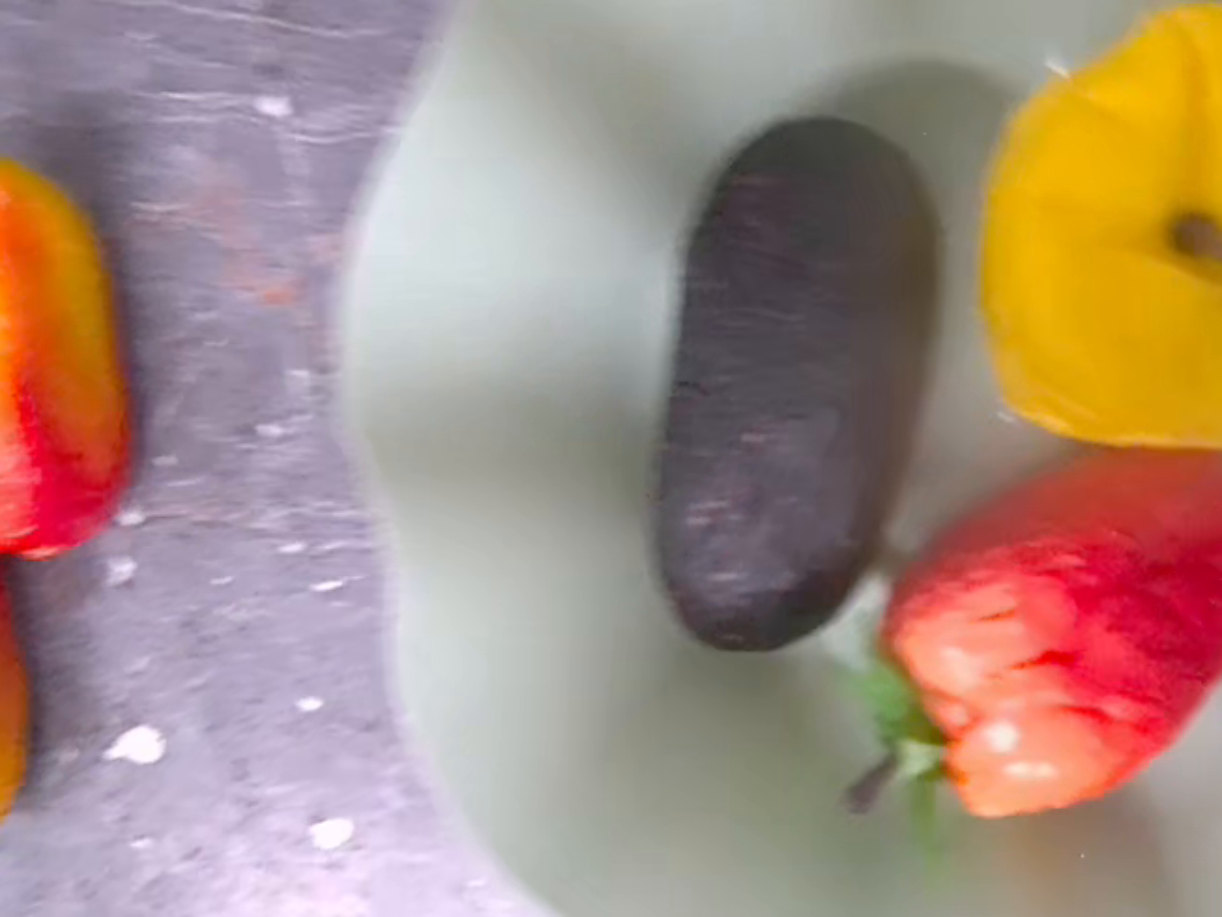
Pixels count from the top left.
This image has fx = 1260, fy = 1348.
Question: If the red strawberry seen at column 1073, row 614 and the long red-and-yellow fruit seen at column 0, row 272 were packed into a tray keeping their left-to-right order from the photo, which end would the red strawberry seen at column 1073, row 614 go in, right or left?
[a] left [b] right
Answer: b

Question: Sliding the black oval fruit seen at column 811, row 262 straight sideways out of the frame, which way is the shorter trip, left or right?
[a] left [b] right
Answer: b

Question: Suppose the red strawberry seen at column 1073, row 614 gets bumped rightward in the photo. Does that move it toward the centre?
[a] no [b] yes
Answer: a

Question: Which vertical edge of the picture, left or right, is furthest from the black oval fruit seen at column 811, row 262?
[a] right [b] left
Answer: b

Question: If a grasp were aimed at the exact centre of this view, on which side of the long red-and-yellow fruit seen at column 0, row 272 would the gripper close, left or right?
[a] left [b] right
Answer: b

